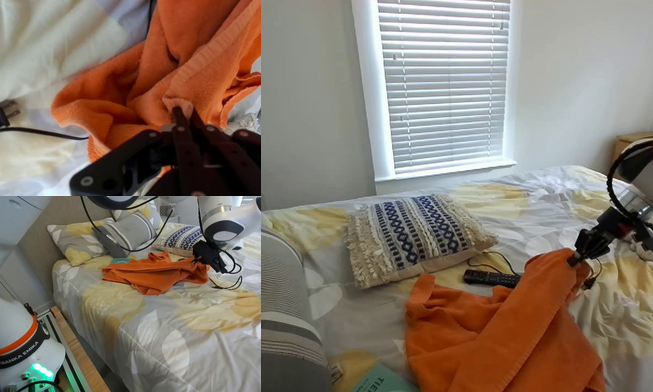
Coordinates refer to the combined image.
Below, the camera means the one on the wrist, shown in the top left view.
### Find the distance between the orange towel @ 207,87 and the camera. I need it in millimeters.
170 mm.

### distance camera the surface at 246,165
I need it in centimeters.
8 cm.

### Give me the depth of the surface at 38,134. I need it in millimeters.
252 mm.

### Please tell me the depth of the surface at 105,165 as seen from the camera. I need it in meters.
0.09 m.

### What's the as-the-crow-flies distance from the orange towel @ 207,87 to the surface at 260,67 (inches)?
20 in.

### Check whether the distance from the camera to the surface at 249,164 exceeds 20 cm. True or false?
False.

